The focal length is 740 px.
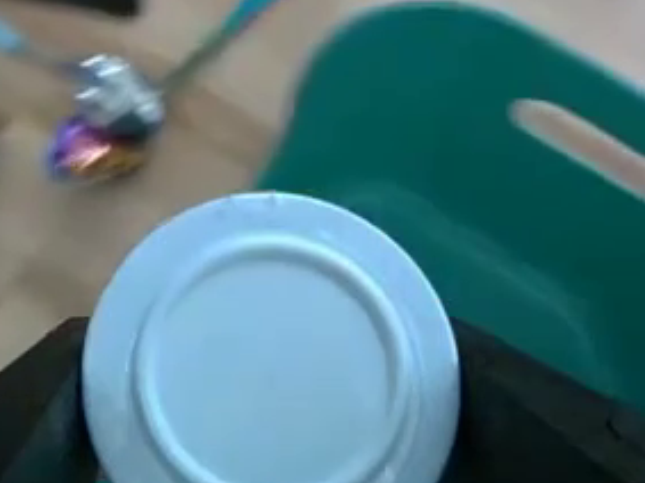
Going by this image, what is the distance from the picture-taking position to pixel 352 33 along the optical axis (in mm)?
227

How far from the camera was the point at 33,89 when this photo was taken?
1.063 feet

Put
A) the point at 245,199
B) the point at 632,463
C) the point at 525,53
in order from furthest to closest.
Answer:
the point at 525,53
the point at 245,199
the point at 632,463

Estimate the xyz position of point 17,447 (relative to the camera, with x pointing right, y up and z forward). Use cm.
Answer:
(-2.8, -1.9, 6.5)

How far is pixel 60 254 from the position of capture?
1.018 ft

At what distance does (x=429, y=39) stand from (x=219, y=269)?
0.17 meters

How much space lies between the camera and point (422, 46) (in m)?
0.24

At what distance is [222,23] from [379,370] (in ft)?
0.93

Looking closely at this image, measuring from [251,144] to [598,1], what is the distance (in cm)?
17.6

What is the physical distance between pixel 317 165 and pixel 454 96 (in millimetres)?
60

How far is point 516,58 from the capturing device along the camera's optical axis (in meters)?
0.24

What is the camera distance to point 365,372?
0.09 metres

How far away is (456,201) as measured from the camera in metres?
0.32

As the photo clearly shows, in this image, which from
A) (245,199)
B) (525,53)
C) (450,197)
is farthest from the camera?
(450,197)

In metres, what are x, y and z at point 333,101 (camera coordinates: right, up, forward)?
(0.003, 0.048, 0.258)

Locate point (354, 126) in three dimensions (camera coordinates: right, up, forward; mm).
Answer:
(11, 43, 281)

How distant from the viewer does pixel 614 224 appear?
28.0 cm

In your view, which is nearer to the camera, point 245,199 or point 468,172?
point 245,199

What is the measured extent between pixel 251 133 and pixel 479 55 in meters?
0.12

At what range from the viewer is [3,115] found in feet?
1.05

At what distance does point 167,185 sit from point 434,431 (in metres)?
0.25

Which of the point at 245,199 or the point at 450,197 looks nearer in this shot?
the point at 245,199

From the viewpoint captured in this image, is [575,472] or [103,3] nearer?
[575,472]
